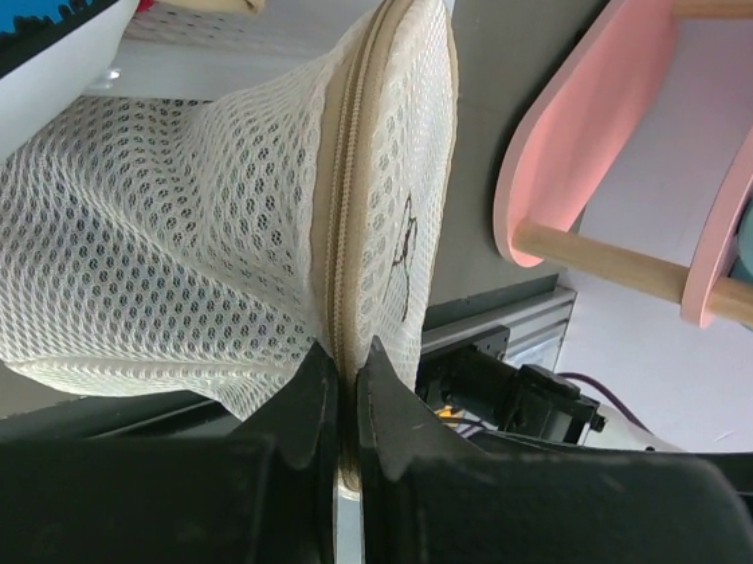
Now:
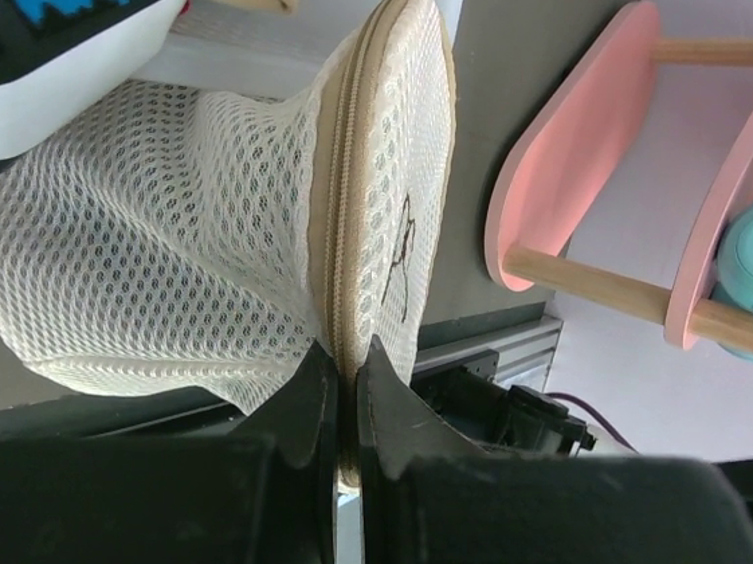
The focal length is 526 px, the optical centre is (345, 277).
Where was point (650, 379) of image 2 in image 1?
[666, 350]
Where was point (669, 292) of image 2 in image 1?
[686, 269]
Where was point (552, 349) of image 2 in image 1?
[565, 321]
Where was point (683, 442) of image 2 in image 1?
[699, 413]
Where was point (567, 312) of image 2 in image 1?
[580, 284]
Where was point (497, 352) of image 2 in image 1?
[508, 328]
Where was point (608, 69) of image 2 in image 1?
[625, 28]
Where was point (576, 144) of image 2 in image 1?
[590, 111]
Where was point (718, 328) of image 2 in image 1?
[738, 308]
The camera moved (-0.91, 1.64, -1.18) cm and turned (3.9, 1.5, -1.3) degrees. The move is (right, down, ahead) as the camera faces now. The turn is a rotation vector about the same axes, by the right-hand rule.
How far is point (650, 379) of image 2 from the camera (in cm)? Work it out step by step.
Same point in image 1: (666, 350)
Lens distortion: small
Without the rotation = (666, 350) rotated by (-3.9, -1.5, 1.3) degrees = (649, 393)
Disparity in y = 393 - 379 = 14 px
Pixels from centre = 393 - 277 = 116 px
Depth = (focal length * move down - pixels from centre * move ahead) / disparity = (526 * 1.64 - 116 * (-1.18)) / 14 = (862.64 - (-136.88)) / 14 = 999.52 / 14 = 71.4 cm
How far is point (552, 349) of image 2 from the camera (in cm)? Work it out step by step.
Same point in image 1: (565, 321)
Lens distortion: small
Without the rotation = (565, 321) rotated by (-3.9, -1.5, 1.3) degrees = (549, 361)
Disparity in y = 361 - 349 = 12 px
Pixels from centre = 361 - 277 = 84 px
Depth = (focal length * move down - pixels from centre * move ahead) / disparity = (526 * 1.64 - 84 * (-1.18)) / 12 = (862.64 - (-99.12)) / 12 = 961.76 / 12 = 80.1 cm
